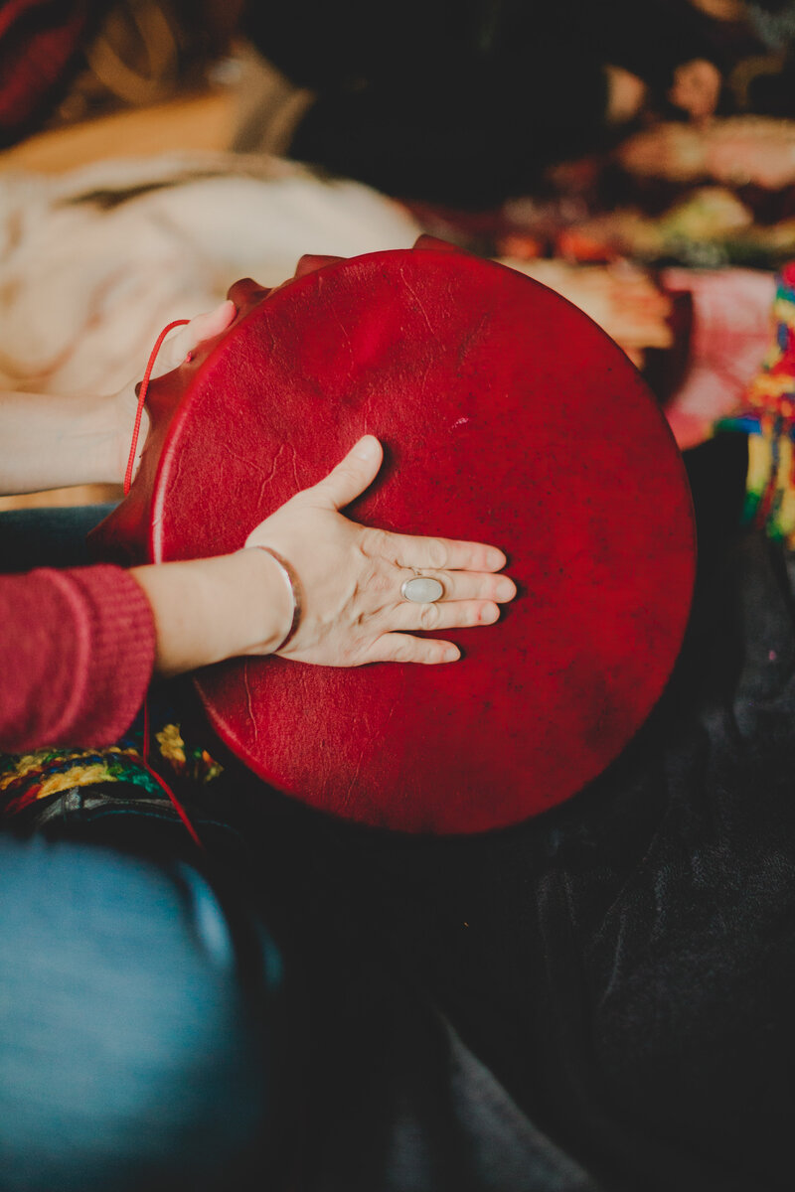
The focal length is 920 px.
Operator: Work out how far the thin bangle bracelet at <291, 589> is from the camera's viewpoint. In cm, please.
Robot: about 57.6 cm
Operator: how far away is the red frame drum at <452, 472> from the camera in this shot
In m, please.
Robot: about 0.659 m
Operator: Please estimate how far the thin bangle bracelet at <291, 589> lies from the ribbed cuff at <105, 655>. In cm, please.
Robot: about 12.5 cm
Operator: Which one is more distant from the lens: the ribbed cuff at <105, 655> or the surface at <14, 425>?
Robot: the surface at <14, 425>
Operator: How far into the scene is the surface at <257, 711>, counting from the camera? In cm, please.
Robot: about 61.9 cm
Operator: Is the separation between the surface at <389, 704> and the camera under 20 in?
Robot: no
